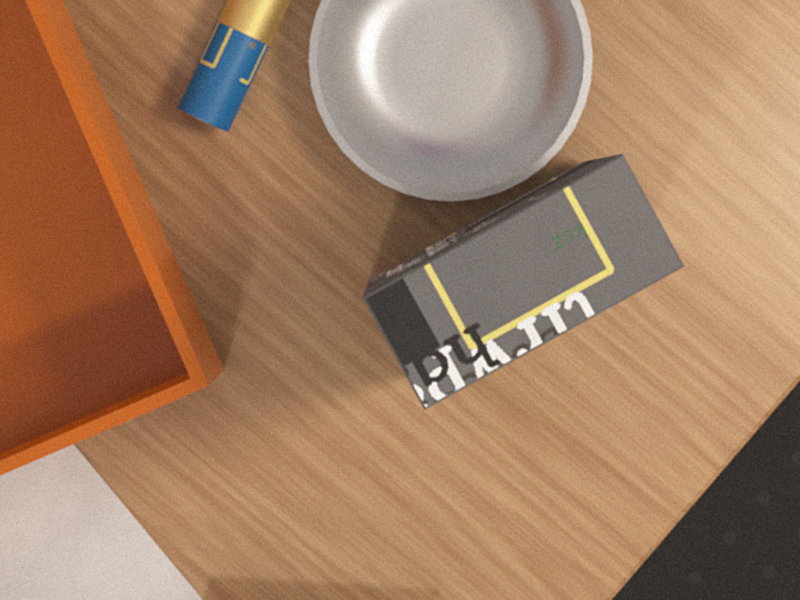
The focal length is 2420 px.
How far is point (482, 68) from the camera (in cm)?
90.4
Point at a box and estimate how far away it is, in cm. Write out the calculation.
Location: (520, 277)
Opposite edges: (390, 348), (650, 204)
Apparent size = sqrt((650 - 390)^2 + (348 - 204)^2) = 297 px
True size ≈ 9.2 cm
Depth = focal length * true size / apparent size = 2420 * 9.2 / 297 = 75.0 cm
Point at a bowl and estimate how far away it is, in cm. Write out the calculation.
Location: (450, 88)
Opposite edges: (315, 100), (585, 100)
Apparent size = 585 - 315 = 270 px
True size ≈ 9.9 cm
Depth = focal length * true size / apparent size = 2420 * 9.9 / 270 = 88.7 cm
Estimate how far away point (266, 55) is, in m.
0.908
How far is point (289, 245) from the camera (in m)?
0.911
